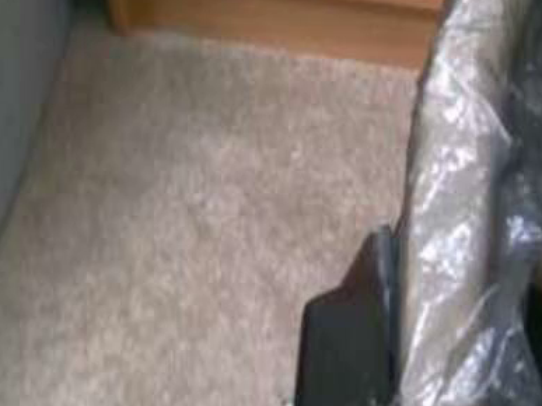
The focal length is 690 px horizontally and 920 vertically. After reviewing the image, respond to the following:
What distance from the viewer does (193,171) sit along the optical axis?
59.1cm

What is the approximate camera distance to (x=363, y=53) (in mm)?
659

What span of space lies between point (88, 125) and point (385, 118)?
263 millimetres

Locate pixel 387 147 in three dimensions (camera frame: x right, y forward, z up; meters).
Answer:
(0.102, 0.594, 0.036)

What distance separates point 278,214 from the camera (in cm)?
55.7

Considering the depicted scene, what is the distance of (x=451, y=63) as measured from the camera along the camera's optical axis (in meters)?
0.117

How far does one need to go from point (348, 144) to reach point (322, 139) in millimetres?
23

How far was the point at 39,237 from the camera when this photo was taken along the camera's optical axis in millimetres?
558

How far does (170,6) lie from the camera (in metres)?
0.693

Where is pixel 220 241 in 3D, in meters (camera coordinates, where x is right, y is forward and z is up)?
(-0.037, 0.545, -0.023)

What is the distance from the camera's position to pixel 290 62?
26.45 inches

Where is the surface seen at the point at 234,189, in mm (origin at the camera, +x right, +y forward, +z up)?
(-28, 578, 8)

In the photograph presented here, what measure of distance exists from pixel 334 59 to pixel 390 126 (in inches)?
3.62

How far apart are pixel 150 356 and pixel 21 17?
0.760 ft

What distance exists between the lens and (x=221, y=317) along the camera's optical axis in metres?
0.502

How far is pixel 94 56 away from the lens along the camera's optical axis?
2.261 feet
